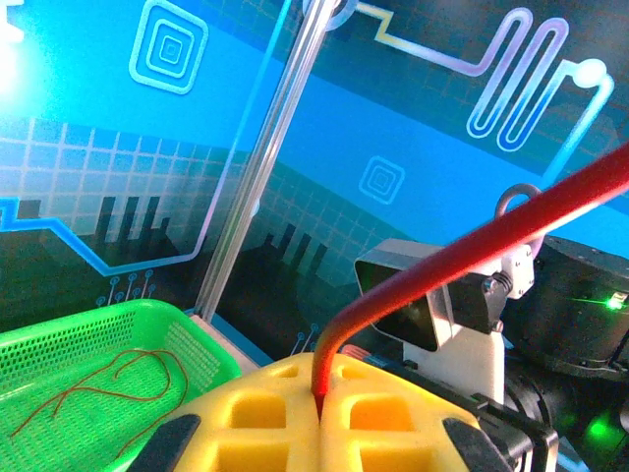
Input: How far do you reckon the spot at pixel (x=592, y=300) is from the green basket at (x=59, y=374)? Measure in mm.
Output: About 713 millimetres
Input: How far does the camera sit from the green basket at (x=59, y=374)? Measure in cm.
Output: About 60.6 centimetres
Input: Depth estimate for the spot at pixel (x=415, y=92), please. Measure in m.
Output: About 0.673 metres
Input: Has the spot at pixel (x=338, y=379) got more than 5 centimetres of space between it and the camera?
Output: Yes
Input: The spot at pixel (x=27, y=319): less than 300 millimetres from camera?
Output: No
